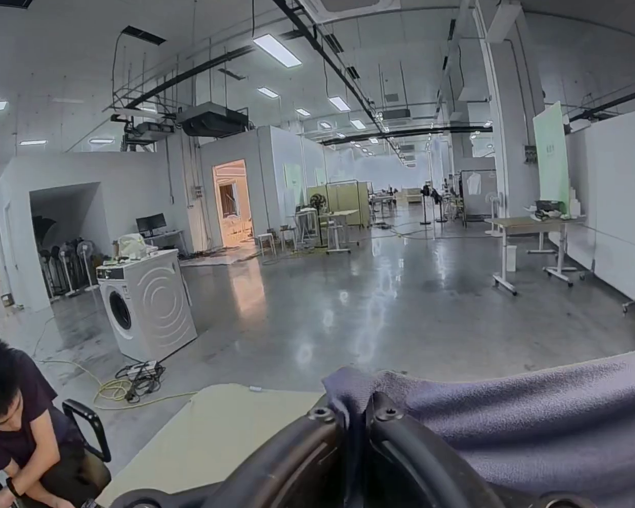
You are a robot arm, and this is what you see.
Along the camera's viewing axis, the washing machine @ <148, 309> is 2.07 metres out.
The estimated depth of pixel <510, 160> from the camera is 4.52 metres.
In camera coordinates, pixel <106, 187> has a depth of 5.46 metres.
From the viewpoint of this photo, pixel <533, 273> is 2.87 metres away.
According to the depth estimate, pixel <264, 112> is 7.11 metres from the camera.
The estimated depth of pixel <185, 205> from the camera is 6.82 metres.
